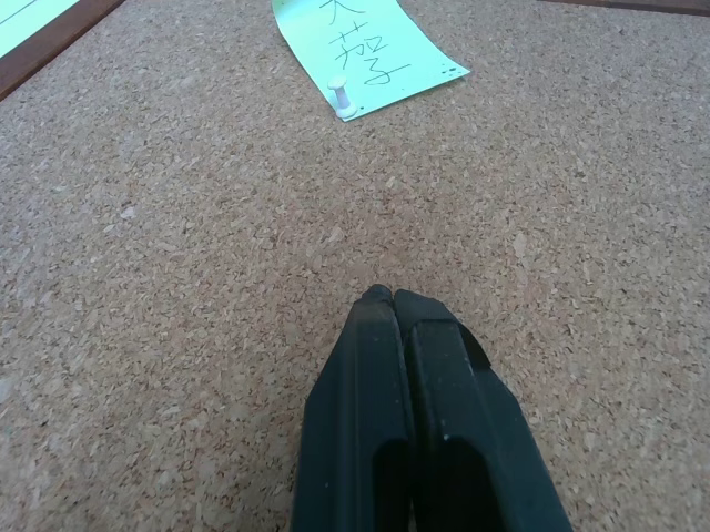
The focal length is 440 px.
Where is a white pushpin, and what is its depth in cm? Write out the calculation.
Location: (346, 110)
Endpoints: (334, 78), (348, 116)
Apparent size = √((348 − 334)² + (116 − 78)²) = 40 px
Physical size ≈ 1.3 cm
Distance from the camera = focal length × physical size / apparent size = 440 × 1.3 / 40 = 14.3 cm
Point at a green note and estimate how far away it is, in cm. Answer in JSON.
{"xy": [366, 41], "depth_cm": 17.5}
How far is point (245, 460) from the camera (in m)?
0.088
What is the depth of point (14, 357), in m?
0.102
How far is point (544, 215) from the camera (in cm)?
12.2
